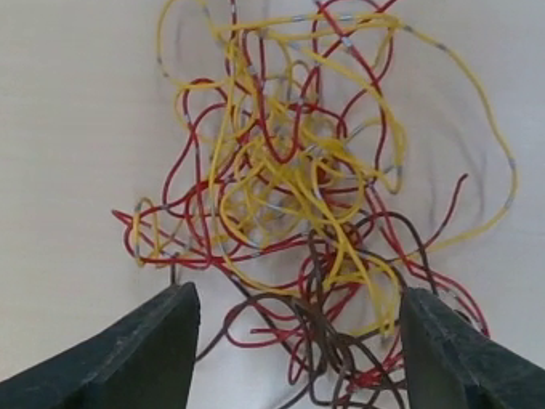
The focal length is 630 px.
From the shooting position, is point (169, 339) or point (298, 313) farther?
point (298, 313)

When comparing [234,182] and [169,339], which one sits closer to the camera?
[169,339]

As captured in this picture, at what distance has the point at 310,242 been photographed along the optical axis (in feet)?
0.759

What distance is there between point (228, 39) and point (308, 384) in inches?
5.25

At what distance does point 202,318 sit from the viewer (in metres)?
0.239

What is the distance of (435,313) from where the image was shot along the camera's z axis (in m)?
0.118

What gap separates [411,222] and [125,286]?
111mm

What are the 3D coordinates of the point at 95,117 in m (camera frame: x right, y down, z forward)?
(-0.067, -0.033, 0.248)

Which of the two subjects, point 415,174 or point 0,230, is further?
point 0,230

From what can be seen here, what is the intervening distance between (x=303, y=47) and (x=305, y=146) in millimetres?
38

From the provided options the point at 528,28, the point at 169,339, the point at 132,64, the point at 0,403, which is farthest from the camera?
the point at 132,64

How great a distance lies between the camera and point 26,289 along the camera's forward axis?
249 millimetres

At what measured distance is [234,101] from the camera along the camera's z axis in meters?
0.240

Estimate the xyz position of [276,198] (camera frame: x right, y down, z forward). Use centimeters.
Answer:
(0.2, -0.2, 23.5)

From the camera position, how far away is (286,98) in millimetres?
237

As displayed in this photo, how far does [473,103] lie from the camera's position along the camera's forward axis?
228 millimetres

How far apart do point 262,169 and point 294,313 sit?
55 mm

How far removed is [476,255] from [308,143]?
0.075m

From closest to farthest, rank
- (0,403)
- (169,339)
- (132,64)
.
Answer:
(0,403), (169,339), (132,64)

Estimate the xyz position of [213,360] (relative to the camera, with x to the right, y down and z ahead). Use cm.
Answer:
(-2.2, 5.9, 23.7)

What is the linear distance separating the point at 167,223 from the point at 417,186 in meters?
0.095

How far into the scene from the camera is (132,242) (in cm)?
24.4

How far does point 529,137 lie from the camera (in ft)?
0.738
